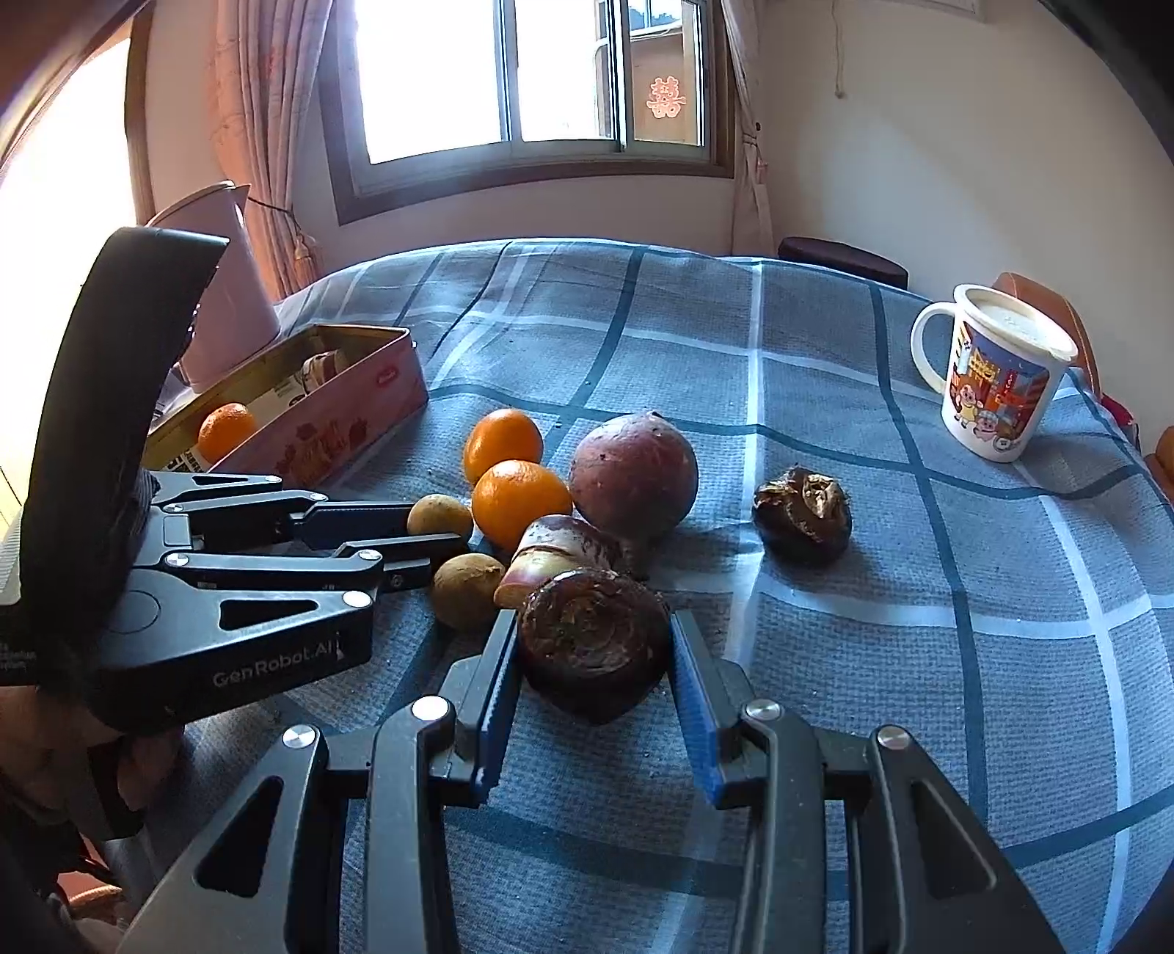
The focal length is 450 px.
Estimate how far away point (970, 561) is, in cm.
15.8
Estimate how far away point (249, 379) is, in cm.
27.1
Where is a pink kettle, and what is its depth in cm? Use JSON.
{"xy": [234, 319], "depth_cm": 34.7}
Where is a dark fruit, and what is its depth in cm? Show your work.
Position in the image: (593, 634)
Edges: (523, 607), (660, 676)
Apparent size = √((660 - 523)² + (676 - 607)²) = 153 px
Actual size ≈ 3.8 cm
Depth = focal length × actual size / apparent size = 450 × 3.8 / 153 = 11.2 cm
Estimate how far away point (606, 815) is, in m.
0.105
